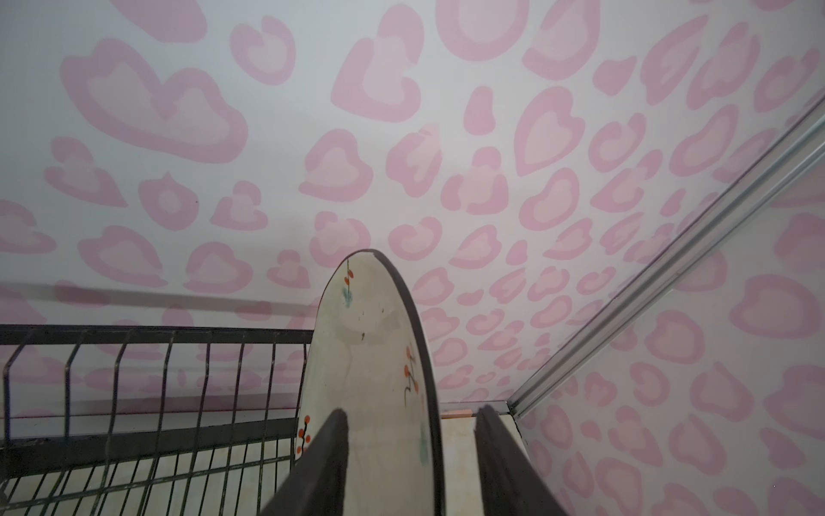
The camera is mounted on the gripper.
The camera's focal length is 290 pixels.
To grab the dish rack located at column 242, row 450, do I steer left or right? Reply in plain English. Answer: For the dish rack, it's left.
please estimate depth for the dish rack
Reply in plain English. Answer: Roughly 36.8 centimetres.
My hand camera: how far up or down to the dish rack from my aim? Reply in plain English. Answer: Target offset 28.2 centimetres down.
